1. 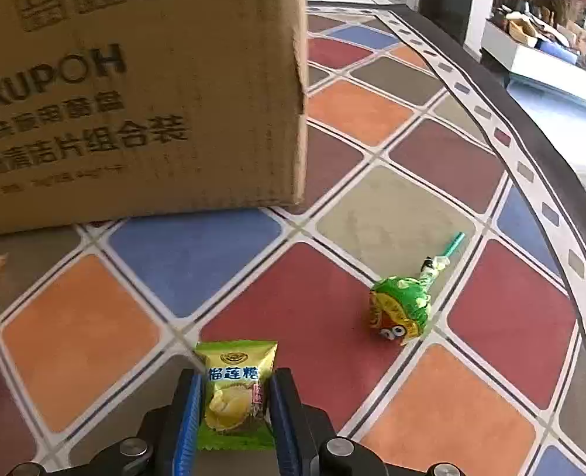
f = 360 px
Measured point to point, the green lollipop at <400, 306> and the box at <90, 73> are 13.6 cm apart.
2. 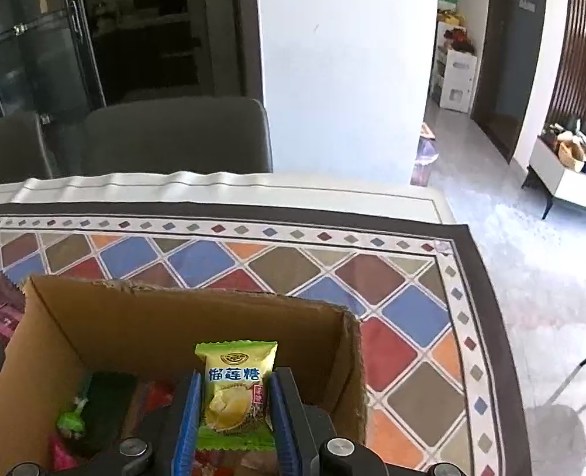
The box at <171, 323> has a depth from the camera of 22.0 cm.
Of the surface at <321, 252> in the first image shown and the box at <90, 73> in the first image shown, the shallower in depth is the box at <90, 73> in the first image shown.
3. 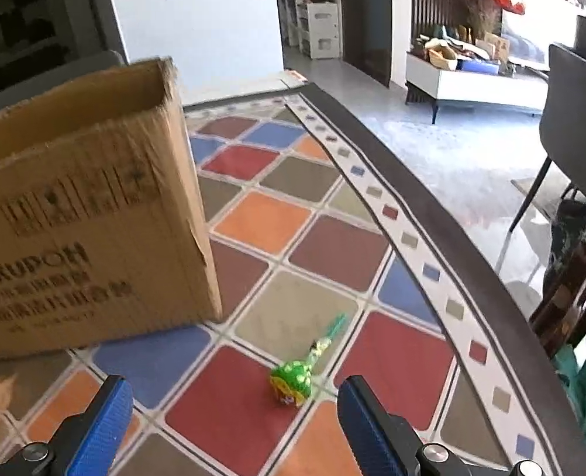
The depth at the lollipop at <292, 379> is 18.1 cm.
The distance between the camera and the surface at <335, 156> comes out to 39.1 cm.
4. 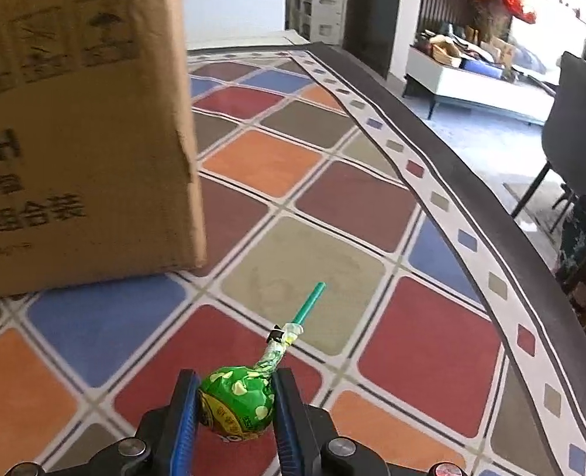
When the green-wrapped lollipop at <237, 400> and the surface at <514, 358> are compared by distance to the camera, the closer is the green-wrapped lollipop at <237, 400>.
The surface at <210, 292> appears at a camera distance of 16.5 cm.
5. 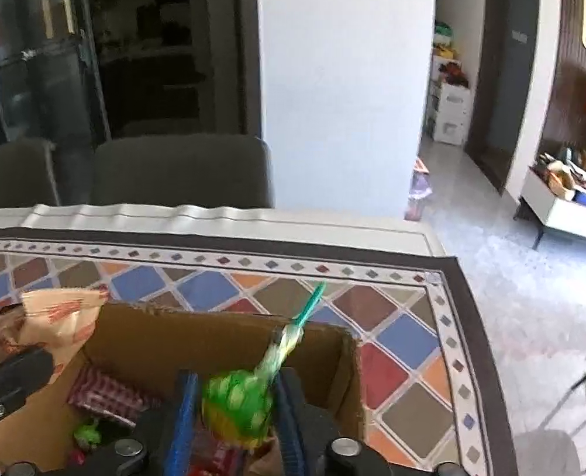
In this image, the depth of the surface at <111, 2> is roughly 259.7 cm.
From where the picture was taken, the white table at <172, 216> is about 60.0 cm away.
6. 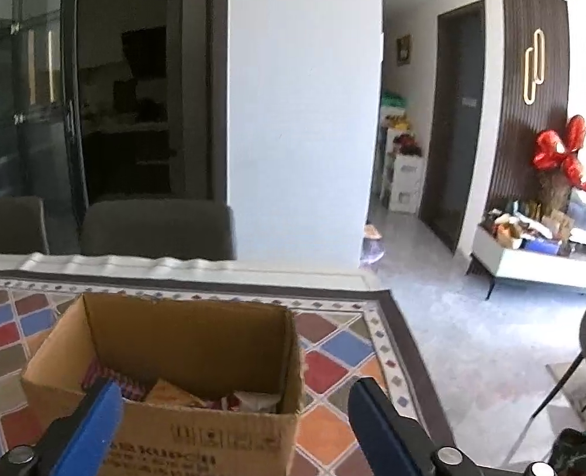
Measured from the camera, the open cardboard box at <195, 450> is 23.0 cm away.
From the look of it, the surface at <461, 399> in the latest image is 134.4 cm from the camera.
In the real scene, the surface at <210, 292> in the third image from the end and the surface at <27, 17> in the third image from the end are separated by 13.9 cm, point to point.
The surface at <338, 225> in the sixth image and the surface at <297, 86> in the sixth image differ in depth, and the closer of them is the surface at <297, 86> in the sixth image.
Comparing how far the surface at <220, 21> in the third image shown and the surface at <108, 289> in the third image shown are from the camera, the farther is the surface at <220, 21> in the third image shown.
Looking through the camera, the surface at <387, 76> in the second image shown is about 114.7 cm away.
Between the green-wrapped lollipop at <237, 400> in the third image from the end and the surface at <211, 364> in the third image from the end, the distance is 5.1 cm.
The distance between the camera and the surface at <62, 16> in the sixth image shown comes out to 115.8 cm.
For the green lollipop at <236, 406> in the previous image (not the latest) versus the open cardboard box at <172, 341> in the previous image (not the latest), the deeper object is the open cardboard box.
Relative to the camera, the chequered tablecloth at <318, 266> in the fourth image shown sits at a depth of 18.4 cm.
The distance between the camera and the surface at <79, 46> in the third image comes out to 117.7 cm.
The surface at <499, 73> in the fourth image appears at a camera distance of 189.0 cm.
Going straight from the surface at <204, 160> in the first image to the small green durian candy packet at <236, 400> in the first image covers 9.4 cm.
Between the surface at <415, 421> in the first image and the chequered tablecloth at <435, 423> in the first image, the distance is 0.8 cm.
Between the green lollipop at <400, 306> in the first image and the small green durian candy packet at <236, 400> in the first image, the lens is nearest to the small green durian candy packet.
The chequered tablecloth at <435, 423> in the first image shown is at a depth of 11.5 cm.
